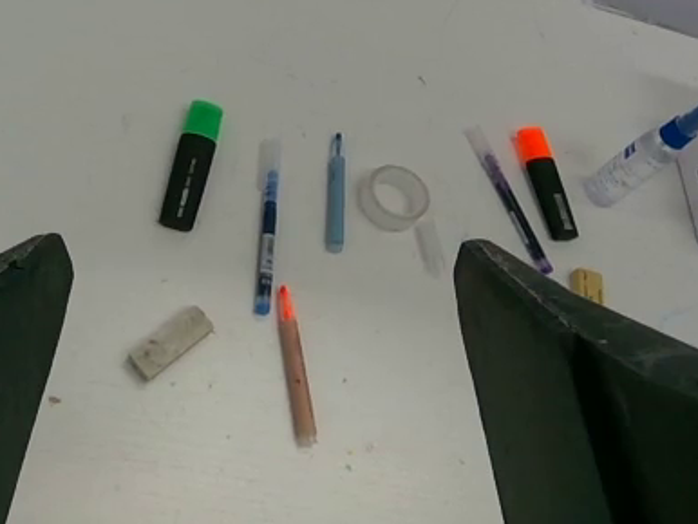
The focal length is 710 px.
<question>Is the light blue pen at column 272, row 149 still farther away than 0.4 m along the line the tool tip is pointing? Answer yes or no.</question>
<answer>no</answer>
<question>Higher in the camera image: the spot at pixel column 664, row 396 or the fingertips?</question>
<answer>the fingertips</answer>
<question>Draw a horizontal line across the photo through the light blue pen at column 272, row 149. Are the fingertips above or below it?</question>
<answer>below</answer>
